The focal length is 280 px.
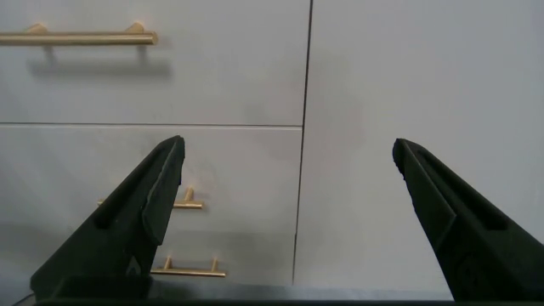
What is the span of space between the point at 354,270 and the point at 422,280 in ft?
0.579

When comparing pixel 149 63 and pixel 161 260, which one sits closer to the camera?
pixel 149 63

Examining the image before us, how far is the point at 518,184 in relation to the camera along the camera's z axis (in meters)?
0.359

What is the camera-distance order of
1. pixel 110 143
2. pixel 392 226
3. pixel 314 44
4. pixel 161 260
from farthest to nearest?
pixel 161 260, pixel 392 226, pixel 110 143, pixel 314 44

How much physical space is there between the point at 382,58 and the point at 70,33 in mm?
258

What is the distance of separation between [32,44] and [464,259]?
1.026 ft

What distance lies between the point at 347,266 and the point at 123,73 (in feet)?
1.743

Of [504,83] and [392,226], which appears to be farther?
[392,226]

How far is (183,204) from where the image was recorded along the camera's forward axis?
38.9 centimetres

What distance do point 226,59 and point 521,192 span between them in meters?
0.430

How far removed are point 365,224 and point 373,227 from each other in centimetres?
1.7

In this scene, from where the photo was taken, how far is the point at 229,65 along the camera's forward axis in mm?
250

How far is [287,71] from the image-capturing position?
0.827 feet

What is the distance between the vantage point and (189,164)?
13.87 inches

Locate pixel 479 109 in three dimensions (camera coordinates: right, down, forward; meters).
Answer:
(0.214, -0.044, 0.274)

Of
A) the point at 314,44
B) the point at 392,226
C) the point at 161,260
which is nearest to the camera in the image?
the point at 314,44

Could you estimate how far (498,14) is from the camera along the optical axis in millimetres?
209

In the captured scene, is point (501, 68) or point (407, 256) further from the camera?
point (407, 256)

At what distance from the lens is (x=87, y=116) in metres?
0.300

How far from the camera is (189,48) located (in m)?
0.240

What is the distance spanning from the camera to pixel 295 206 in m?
0.412

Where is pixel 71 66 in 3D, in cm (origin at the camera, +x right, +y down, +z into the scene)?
(-18.6, -8.2, 25.8)

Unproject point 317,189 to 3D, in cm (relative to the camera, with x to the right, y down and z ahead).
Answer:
(6.7, 5.1, 38.1)
